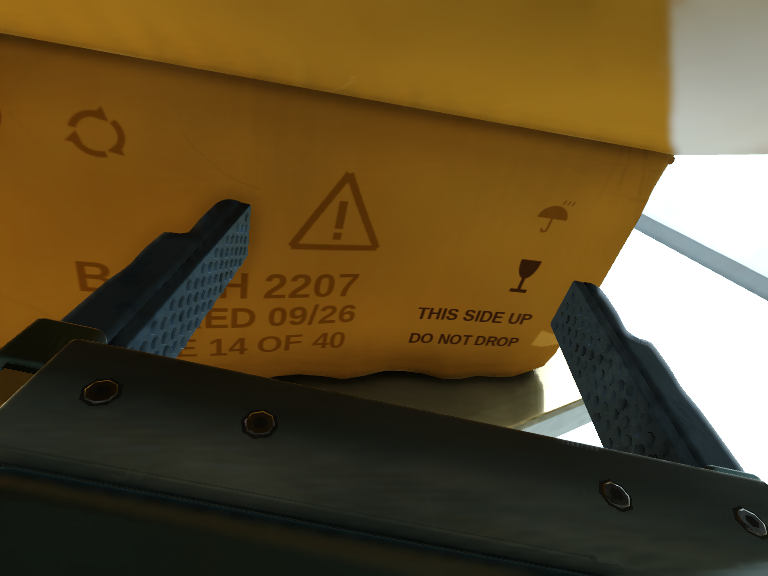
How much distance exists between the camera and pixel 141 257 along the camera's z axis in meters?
0.10

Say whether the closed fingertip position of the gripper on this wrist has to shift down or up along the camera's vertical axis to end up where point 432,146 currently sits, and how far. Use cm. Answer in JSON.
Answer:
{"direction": "up", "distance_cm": 5.1}

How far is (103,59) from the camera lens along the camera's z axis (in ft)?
0.45

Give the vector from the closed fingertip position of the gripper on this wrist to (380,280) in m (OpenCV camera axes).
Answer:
(-0.010, 0.003, 0.064)

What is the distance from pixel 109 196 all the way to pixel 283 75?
0.08m

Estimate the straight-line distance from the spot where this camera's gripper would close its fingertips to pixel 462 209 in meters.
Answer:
0.07

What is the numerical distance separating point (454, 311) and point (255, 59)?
161mm

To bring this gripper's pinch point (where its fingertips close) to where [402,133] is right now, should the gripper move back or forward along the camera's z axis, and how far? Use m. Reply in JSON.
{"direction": "forward", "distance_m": 0.022}

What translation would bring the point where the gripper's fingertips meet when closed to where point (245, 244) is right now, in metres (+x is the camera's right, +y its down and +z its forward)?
(-0.055, -0.007, -0.005)

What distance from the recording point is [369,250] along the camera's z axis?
204 mm

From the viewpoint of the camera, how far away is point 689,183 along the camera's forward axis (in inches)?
114.79

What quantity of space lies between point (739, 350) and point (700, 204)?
4.094 feet

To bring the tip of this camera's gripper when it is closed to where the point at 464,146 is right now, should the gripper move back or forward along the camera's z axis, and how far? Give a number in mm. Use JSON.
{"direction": "forward", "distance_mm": 31}

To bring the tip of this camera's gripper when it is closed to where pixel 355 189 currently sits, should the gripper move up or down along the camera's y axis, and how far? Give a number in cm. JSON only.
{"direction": "up", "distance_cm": 3.4}

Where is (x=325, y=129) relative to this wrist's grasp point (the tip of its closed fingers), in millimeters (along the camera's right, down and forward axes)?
(-31, -53, 14)

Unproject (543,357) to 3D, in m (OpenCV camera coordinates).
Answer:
(0.103, 0.045, 0.283)

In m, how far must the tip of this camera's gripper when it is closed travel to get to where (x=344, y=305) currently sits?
0.07

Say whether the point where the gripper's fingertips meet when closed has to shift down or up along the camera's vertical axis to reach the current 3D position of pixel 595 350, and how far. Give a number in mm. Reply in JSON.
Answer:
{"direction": "down", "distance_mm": 25}

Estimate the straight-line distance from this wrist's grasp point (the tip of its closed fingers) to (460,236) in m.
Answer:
0.07

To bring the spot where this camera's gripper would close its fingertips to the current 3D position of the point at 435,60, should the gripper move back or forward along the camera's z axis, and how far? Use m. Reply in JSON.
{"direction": "back", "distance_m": 0.052}
